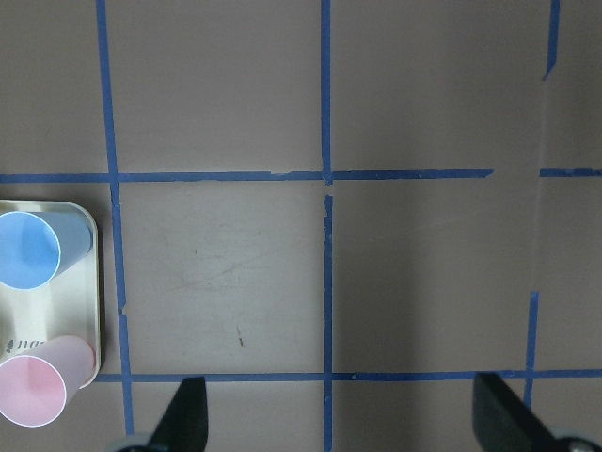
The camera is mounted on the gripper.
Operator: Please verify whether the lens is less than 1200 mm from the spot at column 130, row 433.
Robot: Yes
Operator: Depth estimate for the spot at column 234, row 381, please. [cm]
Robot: Roughly 52.4 cm from the viewpoint.
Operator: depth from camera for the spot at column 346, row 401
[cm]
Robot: It's 52.6 cm away.
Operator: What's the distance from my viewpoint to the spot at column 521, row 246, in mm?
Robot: 500 mm, roughly.
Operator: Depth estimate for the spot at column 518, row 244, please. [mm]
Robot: That's 500 mm.
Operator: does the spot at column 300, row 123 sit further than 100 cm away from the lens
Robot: No
